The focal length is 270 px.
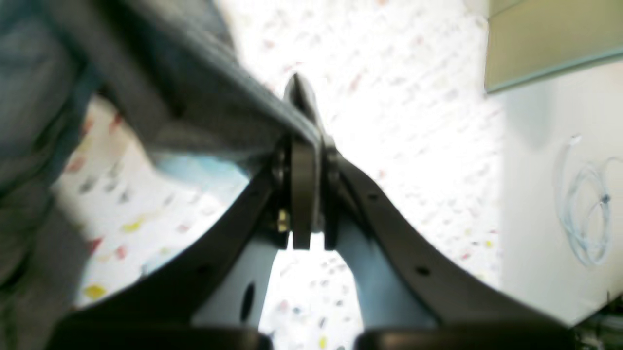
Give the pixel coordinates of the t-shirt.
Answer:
(194, 97)

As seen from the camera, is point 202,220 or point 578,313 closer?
point 202,220

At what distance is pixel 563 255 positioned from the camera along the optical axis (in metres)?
0.453

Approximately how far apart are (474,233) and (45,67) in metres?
0.457

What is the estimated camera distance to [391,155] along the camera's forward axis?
0.309 m

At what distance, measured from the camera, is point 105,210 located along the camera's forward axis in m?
0.199

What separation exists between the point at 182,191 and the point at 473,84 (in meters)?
0.389

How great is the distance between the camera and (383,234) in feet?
0.219

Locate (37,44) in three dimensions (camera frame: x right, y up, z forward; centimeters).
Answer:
(-16.6, 7.9, 15.8)

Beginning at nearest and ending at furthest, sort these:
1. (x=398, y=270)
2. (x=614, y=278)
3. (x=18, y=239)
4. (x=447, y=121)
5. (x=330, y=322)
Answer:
(x=398, y=270) → (x=18, y=239) → (x=330, y=322) → (x=447, y=121) → (x=614, y=278)

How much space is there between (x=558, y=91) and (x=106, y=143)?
2.147 ft

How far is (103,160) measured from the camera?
20.0 cm

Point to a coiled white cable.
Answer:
(584, 213)

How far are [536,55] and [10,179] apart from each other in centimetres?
50.9

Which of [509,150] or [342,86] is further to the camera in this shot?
[509,150]

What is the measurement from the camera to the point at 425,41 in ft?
1.096

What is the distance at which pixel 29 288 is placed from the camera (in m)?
0.174

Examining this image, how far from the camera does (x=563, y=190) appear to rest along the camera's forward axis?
458 millimetres

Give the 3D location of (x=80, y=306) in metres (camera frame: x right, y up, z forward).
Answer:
(-0.168, -0.095, 0.191)

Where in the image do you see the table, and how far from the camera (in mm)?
(399, 97), 316 mm
